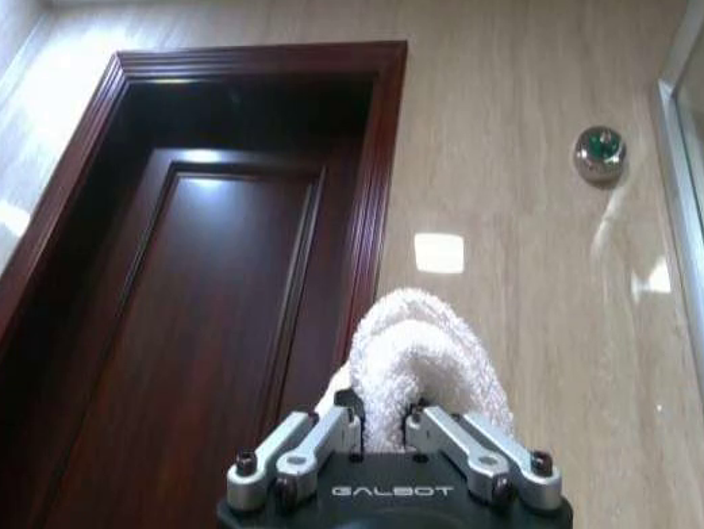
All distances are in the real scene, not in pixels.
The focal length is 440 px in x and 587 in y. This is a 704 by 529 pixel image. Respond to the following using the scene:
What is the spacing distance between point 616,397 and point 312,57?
0.85 m

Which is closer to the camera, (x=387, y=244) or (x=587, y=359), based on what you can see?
(x=587, y=359)

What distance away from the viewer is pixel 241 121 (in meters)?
1.17

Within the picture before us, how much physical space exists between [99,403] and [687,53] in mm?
1260

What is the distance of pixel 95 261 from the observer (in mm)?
1072

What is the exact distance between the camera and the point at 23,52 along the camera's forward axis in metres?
1.39

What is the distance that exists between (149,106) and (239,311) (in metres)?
0.57

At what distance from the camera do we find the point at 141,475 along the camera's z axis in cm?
83.8

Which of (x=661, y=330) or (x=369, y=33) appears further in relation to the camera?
(x=369, y=33)

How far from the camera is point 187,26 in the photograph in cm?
128.1

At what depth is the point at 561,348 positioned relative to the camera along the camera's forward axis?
0.70m

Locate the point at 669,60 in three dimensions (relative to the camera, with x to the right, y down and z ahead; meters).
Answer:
(0.617, -0.297, 0.834)

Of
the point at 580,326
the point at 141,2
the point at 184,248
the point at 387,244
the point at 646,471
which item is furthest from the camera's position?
the point at 141,2

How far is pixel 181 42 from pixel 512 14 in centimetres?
90.2

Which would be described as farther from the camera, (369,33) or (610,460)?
(369,33)

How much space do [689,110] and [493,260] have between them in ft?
1.39

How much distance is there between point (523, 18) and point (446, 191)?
442 millimetres

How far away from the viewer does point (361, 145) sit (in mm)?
1089

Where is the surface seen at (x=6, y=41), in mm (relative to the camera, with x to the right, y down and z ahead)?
(-1078, -521, 1364)

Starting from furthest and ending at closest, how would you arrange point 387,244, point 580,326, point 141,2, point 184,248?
point 141,2 → point 184,248 → point 387,244 → point 580,326

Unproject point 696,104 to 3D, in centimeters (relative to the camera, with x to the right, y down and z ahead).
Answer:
(63.0, -21.8, 78.5)

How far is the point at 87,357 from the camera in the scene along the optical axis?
0.97 m

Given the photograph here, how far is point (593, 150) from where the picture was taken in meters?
0.83
